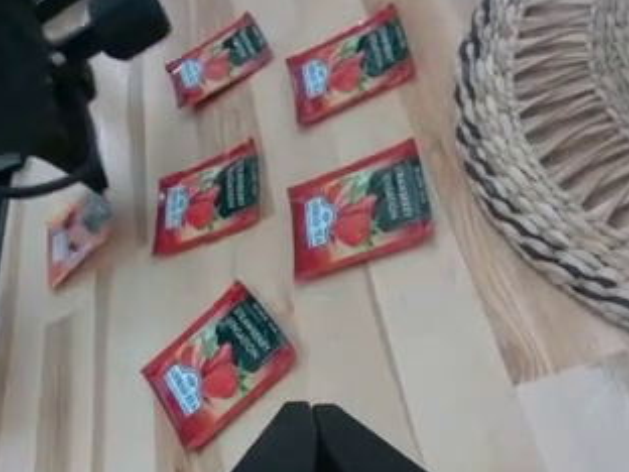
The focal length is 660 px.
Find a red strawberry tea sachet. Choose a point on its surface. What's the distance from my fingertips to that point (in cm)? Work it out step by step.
Where the fingertips would meet: pixel (311, 424), depth ≈ 10.9 cm
Red strawberry tea sachet: pixel (355, 65), depth ≈ 39.5 cm
Ahead = object depth − fingertip depth = 39.5 − 10.9 = 28.6 cm
Right of the fingertips ≈ 5.4 cm
Down from the fingertips ≈ -16.8 cm
Straight-line distance = √(ahead² + right² + down²) = √(28.6² + 5.4² + (-16.8)²) = 33.6 cm
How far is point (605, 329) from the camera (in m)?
0.25
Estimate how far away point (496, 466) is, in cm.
25.1
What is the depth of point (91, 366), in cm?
39.7
